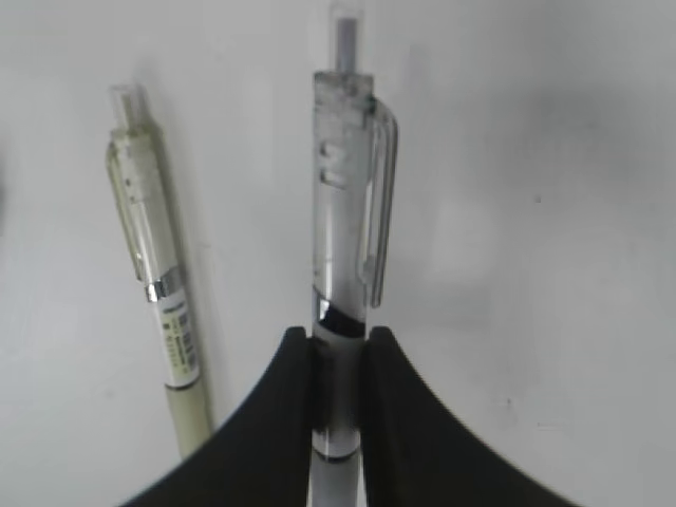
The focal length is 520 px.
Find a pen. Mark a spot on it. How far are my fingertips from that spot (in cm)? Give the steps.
Where the fingertips would meet: at (335, 341), depth ~ 12.1 cm
Pen: at (130, 157), depth ~ 14.2 cm
Ahead = object depth - fingertip depth = 14.2 - 12.1 = 2.1 cm
Right of the fingertips ~ -5.6 cm
Down from the fingertips ~ -4.6 cm
Distance = sqrt(ahead**2 + right**2 + down**2) = sqrt(2.1**2 + (-5.6)**2 + (-4.6)**2) = 7.5 cm
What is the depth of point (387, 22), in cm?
12.4
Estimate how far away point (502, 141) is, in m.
0.132
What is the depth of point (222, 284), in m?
0.167
